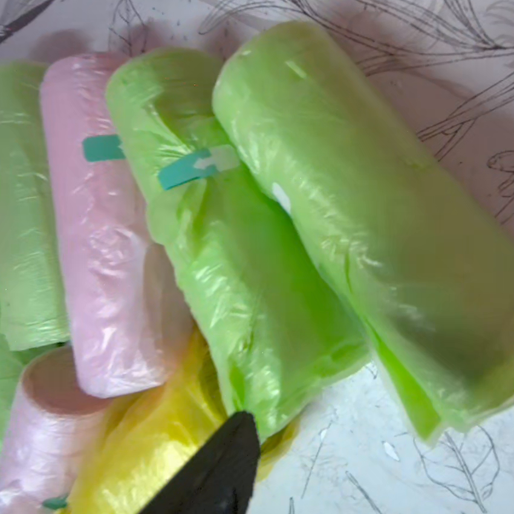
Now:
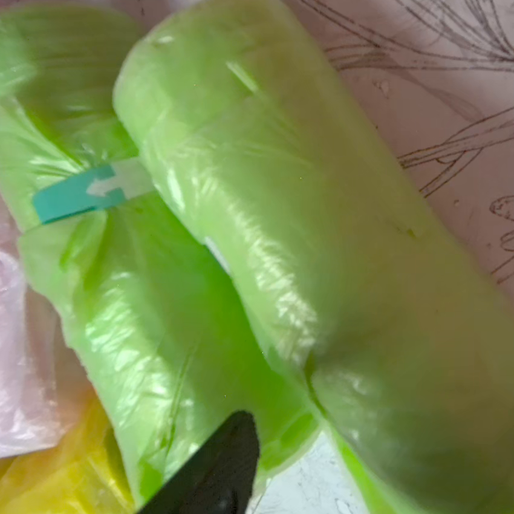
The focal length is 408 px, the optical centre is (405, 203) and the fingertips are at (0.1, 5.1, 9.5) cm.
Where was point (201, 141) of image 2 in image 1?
[270, 112]
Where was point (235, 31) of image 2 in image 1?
[290, 42]
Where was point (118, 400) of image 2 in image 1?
[212, 317]
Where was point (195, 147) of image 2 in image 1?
[266, 117]
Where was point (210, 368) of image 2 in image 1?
[277, 293]
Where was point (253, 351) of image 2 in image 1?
[308, 274]
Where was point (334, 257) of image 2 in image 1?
[362, 181]
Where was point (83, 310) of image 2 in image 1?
[191, 247]
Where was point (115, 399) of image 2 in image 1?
[210, 318]
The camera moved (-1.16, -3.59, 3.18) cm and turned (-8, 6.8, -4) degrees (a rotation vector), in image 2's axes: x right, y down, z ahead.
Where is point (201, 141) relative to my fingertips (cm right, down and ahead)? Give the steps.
Same point in image 1: (270, 112)
Lens distortion: small
With the camera's turn undone = (270, 112) rotated by (8, -6.8, 4) degrees = (216, 32)
Disparity in y = 32 - 141 = -109 px
Pixels from centre = 32 - 203 = -171 px
Depth = (focal length * move down - pixels from centre * move ahead) / disparity = (408 * (-3.59) - (-171) * 3.18) / (-109) = (-1464.72 - (-543.78)) / (-109) = -920.94 / (-109) = 8.4 cm
Right of the camera = (x - centre x) * depth / focal length = (201 - 405) * 8.4 / 408 = -4.2 cm
Down from the camera = (y - centre y) * depth / focal length = (141 - 203) * 8.4 / 408 = -1.3 cm
From the fingertips = (right, down, depth) - fingertips = (-4.2, -1.3, 8.4) - (0.1, 5.1, 9.5) = (-4.3, -6.4, -1.1) cm
Between the fingers? no
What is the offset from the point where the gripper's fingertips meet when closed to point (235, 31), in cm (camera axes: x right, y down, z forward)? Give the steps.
Same point in image 1: (290, 42)
Lens distortion: small, but non-square pixels can throw off triangulation
Depth ≈ 9.4 cm
Right of the camera ≈ -3.9 cm
Down from the camera ≈ -3.7 cm
From the fingertips = (right, down, depth) - fingertips = (-3.9, -3.7, 9.4) - (0.1, 5.1, 9.5) = (-4.0, -8.8, -0.1) cm
Between the fingers? no
